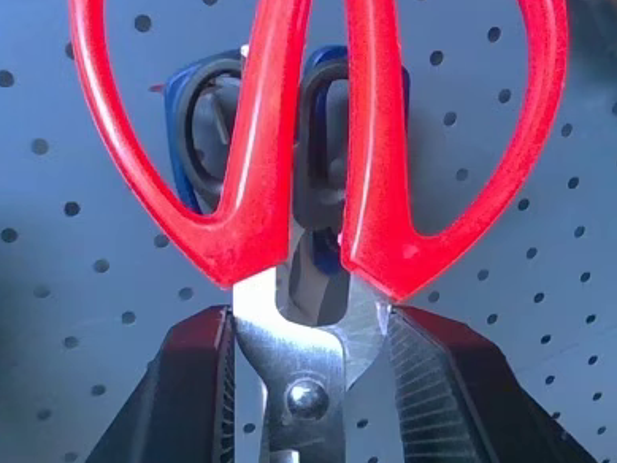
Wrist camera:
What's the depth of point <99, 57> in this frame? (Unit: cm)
Approximately 9.1 centimetres.
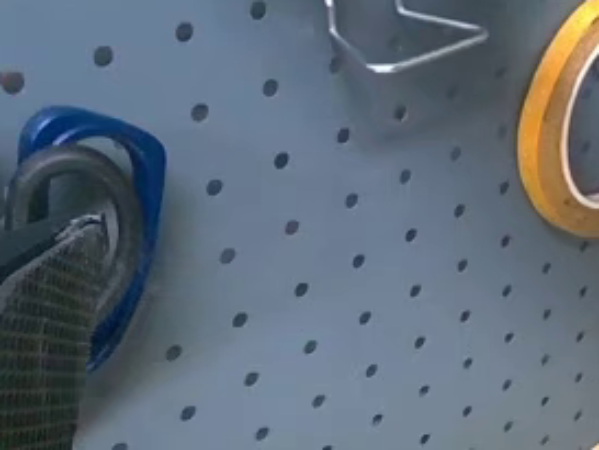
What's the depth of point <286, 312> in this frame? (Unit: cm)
Approximately 28.8 centimetres.
